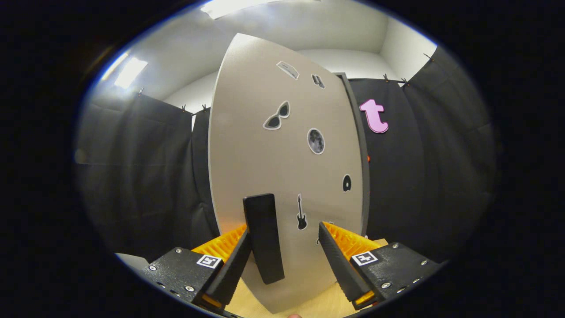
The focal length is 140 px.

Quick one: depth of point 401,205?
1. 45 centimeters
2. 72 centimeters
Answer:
2
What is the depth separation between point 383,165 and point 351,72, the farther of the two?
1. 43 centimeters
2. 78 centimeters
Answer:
1
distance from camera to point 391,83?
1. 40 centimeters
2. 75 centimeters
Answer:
2
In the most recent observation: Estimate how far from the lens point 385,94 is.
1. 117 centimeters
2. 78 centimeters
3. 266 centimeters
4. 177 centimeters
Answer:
2
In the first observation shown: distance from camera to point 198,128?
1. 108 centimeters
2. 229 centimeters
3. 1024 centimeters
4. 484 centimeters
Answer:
1
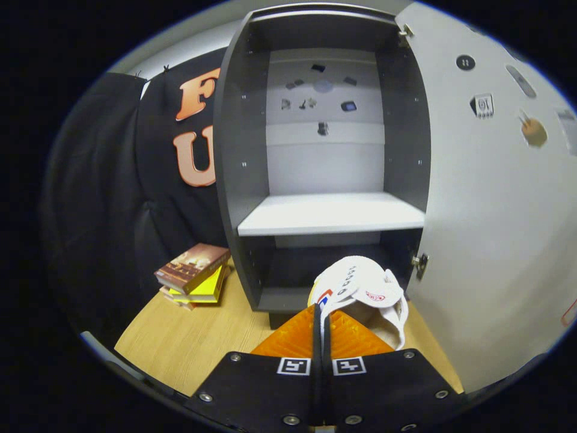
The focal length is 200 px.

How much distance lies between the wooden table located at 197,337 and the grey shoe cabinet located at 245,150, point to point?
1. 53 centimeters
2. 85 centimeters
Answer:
1
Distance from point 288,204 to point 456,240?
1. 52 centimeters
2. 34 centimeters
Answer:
2
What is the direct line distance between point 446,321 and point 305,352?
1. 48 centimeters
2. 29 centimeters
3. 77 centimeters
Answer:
2
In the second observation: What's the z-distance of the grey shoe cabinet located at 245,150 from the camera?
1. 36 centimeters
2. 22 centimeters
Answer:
1
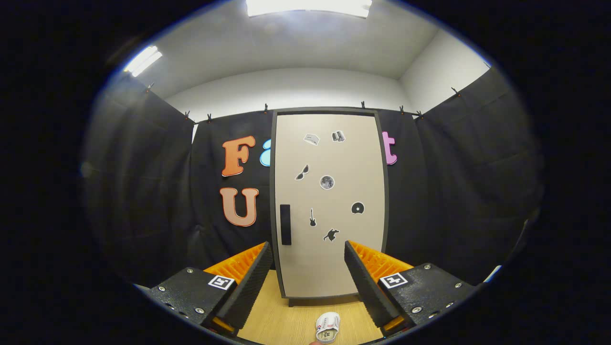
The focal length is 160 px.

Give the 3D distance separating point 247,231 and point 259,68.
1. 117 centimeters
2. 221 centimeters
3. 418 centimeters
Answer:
2
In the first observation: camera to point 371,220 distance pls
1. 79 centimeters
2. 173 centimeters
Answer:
1
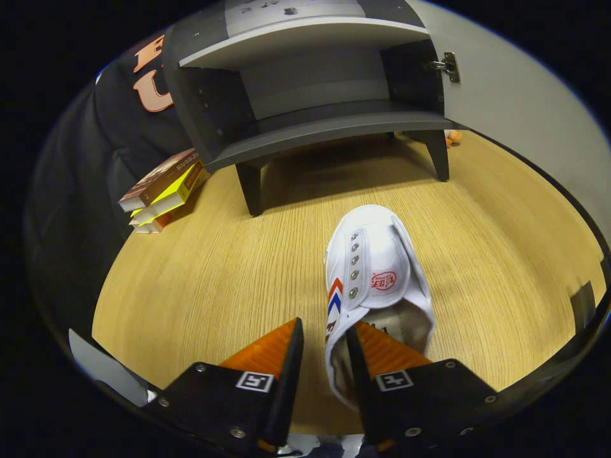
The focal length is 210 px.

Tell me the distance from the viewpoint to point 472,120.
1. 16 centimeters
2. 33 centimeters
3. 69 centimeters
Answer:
1
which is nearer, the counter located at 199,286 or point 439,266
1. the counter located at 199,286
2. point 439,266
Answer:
2
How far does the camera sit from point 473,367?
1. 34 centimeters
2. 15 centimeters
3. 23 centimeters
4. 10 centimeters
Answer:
4
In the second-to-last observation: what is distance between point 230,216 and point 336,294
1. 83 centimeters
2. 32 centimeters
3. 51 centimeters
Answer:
1
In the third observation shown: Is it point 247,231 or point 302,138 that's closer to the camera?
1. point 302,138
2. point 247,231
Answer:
1
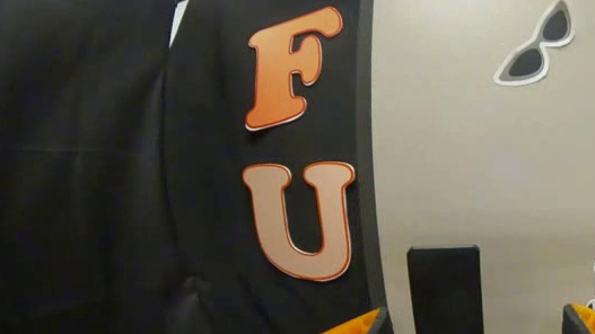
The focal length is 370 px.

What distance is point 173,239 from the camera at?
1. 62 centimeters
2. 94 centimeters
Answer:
2
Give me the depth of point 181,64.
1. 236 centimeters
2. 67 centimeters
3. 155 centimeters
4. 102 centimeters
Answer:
4
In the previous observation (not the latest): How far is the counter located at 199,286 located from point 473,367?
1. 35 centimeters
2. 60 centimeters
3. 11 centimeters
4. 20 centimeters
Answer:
1
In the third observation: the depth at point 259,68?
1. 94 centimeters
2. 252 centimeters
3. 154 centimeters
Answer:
3
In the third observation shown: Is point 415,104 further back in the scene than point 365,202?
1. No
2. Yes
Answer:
2
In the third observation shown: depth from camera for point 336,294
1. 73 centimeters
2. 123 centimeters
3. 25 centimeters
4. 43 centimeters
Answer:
4
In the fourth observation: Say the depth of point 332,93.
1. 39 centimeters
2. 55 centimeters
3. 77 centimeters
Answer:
1
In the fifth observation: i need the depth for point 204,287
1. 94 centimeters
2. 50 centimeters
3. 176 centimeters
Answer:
1
